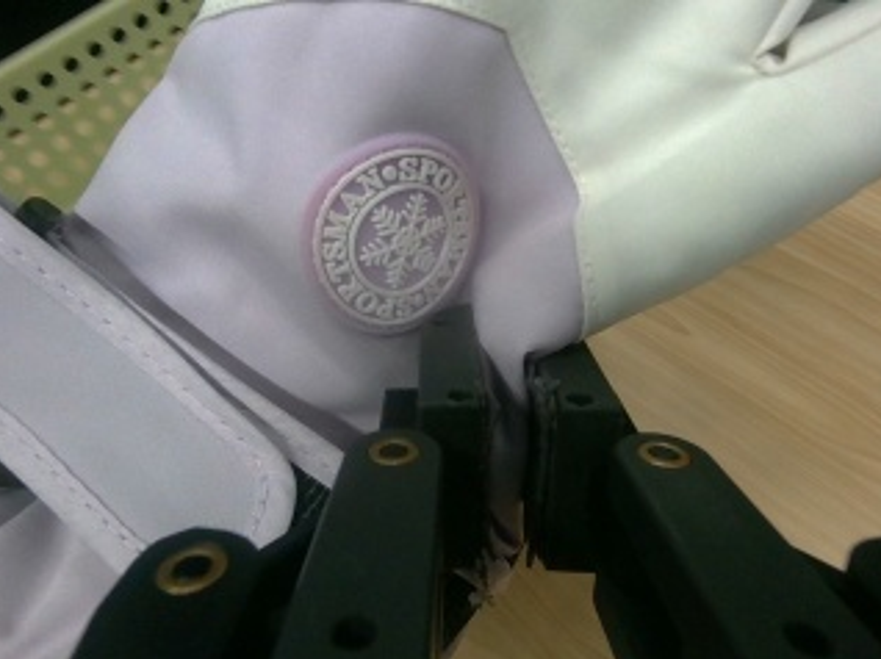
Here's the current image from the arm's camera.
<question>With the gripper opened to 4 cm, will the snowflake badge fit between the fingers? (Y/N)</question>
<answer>Y</answer>
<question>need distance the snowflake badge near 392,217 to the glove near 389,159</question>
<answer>0.9 cm</answer>
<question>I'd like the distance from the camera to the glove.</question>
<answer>8.4 cm</answer>
